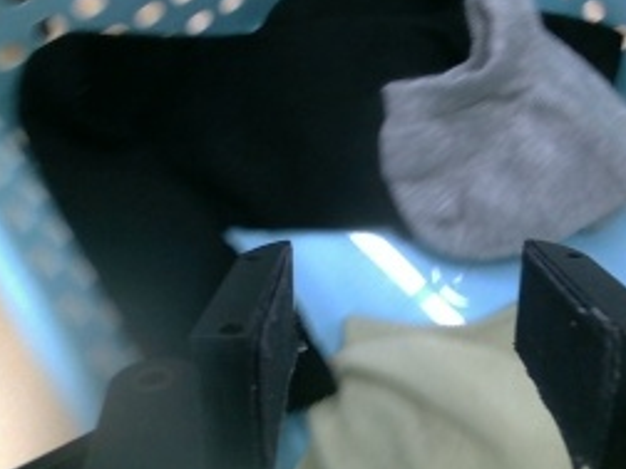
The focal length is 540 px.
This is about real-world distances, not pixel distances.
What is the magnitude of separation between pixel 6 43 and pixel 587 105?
18.0 centimetres

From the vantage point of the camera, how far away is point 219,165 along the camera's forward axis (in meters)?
0.206

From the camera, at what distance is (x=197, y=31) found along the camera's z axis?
0.701 ft

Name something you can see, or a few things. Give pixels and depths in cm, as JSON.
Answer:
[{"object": "grey sock", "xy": [515, 162], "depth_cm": 16.9}, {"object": "pale yellow sock", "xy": [430, 450], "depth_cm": 16.4}]

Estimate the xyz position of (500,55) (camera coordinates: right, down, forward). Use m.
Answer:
(0.055, -0.053, 0.156)

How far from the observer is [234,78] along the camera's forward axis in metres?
0.214

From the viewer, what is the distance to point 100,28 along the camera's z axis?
0.622ft

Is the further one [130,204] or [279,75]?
[279,75]

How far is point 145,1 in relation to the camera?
192 mm

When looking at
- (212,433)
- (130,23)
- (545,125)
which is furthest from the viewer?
(130,23)

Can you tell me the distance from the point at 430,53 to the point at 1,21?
0.139 meters

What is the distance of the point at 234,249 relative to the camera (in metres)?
0.197

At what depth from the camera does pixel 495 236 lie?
0.578 feet

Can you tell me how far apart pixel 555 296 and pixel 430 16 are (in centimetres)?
15.3

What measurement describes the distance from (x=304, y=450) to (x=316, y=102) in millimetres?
123

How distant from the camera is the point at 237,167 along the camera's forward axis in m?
0.205

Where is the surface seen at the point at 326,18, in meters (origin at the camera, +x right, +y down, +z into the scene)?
(0.006, -0.083, 0.210)
